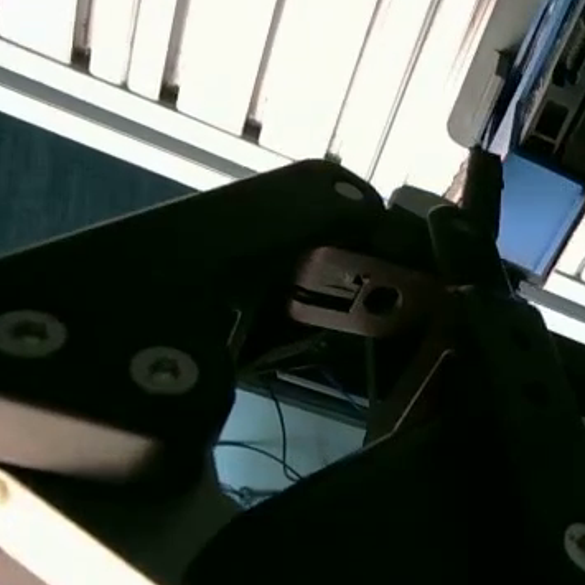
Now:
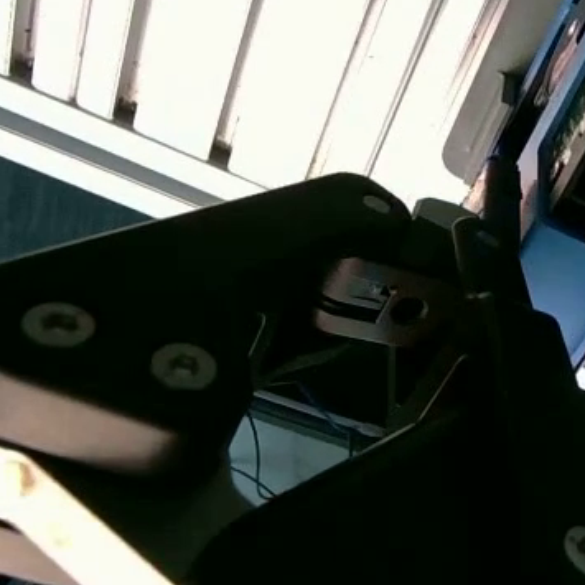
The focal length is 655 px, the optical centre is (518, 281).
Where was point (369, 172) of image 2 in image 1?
[381, 147]
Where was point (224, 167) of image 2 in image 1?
[256, 141]
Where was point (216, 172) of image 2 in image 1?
[249, 146]
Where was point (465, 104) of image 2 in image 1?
[466, 80]
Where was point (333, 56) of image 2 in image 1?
[350, 40]
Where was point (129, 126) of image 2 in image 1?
[173, 106]
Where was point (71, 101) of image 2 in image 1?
[123, 85]
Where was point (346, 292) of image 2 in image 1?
moved
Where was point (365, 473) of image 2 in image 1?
on the gripper
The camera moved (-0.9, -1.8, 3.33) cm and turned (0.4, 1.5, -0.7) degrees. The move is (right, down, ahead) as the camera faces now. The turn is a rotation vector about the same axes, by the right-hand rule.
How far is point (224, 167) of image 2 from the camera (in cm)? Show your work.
In image 1: (256, 141)
Lens distortion: small
Without the rotation = (256, 141) rotated by (-0.4, -1.5, 0.7) degrees = (238, 141)
Shift in y = 141 - 167 = -26 px
Pixels from centre = 141 - 281 = -140 px
Depth = (focal length * move down - pixels from centre * move ahead) / shift = (655 * (-1.8) - (-140) * 3.33) / (-26) = (-1179 - (-466.2)) / (-26) = -712.8 / (-26) = 27.4 cm
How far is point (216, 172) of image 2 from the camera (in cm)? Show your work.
In image 1: (249, 146)
Lens distortion: small
Without the rotation = (249, 146) rotated by (-0.4, -1.5, 0.7) degrees = (231, 146)
Shift in y = 146 - 172 = -26 px
Pixels from centre = 146 - 281 = -135 px
Depth = (focal length * move down - pixels from centre * move ahead) / shift = (655 * (-1.8) - (-135) * 3.33) / (-26) = (-1179 - (-449.55)) / (-26) = -729.45 / (-26) = 28.1 cm
